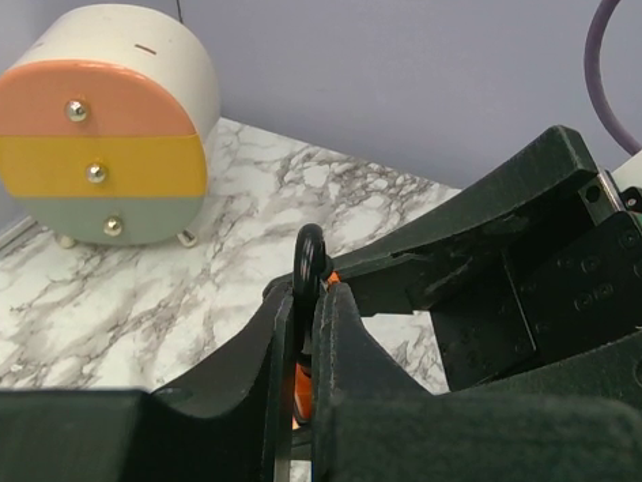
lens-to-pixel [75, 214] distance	62.6 centimeters
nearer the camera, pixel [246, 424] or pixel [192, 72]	Pixel [246, 424]
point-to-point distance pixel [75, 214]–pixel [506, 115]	58.0 centimeters
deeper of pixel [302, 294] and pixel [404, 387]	Pixel [302, 294]
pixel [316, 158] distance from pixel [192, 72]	28.0 centimeters
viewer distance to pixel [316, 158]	83.9 centimeters
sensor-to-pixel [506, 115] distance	74.2 centimeters
